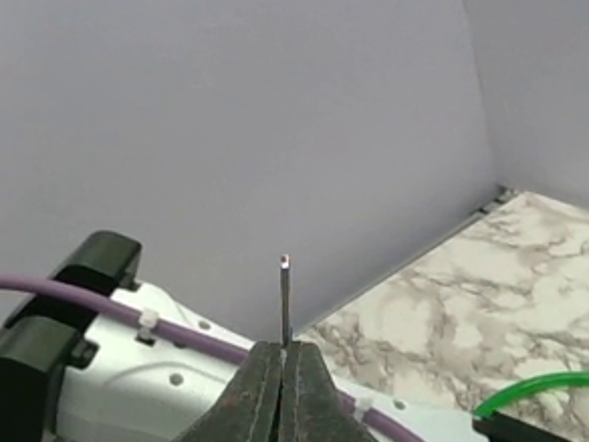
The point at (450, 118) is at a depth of 41.1 in.
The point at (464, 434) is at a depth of 13.4 in.
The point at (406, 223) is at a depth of 41.3 in.
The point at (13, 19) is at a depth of 28.6 in.
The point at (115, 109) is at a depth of 31.5 in.
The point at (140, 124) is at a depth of 32.2 in.
